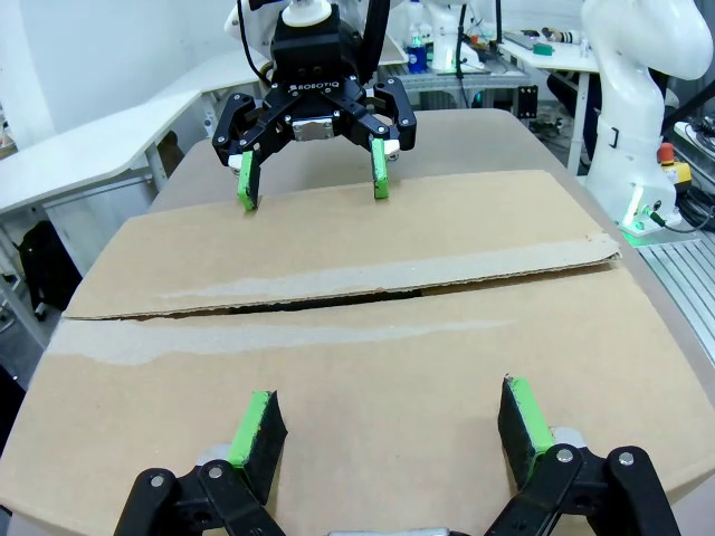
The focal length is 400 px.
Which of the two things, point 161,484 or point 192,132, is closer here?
point 161,484

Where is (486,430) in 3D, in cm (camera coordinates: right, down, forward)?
(4.4, 5.2, 13.6)

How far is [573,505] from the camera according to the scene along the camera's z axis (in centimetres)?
8.3

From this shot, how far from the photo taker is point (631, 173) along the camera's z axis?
0.534m

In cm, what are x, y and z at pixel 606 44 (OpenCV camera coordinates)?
(36.9, -37.6, 46.2)

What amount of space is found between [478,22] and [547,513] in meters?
2.577

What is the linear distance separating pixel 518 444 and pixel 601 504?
33 mm

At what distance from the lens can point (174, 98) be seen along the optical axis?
104.8cm

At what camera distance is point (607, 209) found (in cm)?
59.1

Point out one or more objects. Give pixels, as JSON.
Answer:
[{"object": "box", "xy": [336, 347]}]

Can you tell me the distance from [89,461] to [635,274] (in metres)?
0.438

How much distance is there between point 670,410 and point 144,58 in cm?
281.6

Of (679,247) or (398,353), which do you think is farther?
(679,247)

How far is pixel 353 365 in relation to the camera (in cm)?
16.8

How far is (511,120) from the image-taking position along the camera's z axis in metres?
0.640

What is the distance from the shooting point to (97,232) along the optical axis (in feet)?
5.278

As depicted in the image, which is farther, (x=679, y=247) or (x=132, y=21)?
(x=132, y=21)

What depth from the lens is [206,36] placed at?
7.850 feet
